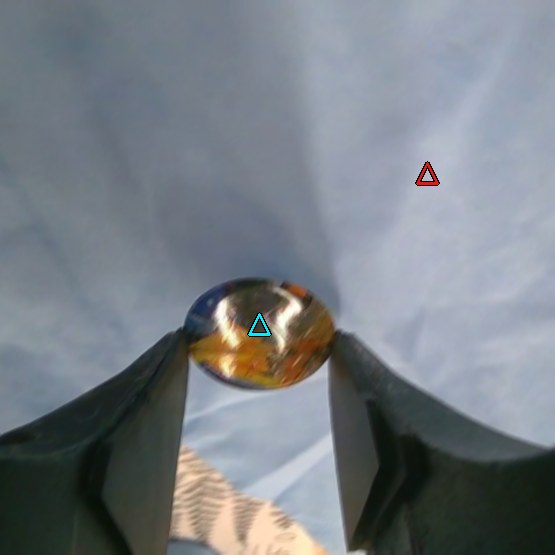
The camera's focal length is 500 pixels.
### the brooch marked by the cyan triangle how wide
0.042 metres

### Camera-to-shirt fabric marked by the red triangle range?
0.161 metres

